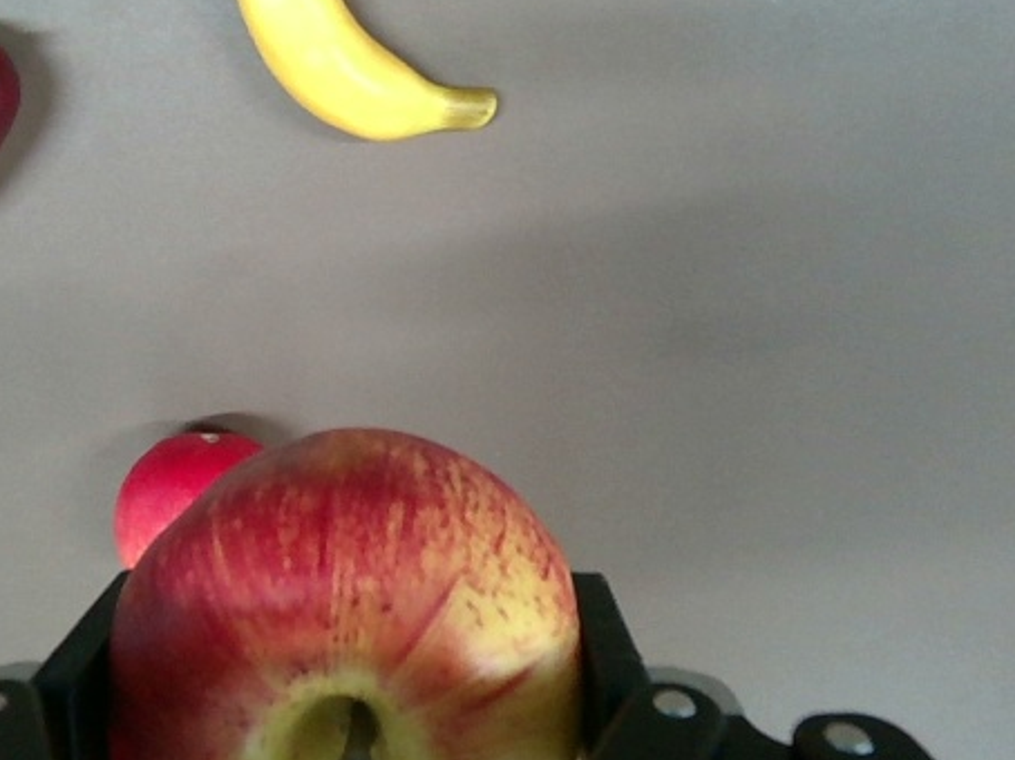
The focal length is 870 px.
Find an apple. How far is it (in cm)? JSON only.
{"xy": [345, 642], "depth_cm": 11.7}
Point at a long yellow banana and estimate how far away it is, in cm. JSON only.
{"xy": [345, 77], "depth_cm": 34.3}
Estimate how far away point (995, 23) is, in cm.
37.3
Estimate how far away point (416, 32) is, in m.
0.371
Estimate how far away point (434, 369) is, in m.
0.418
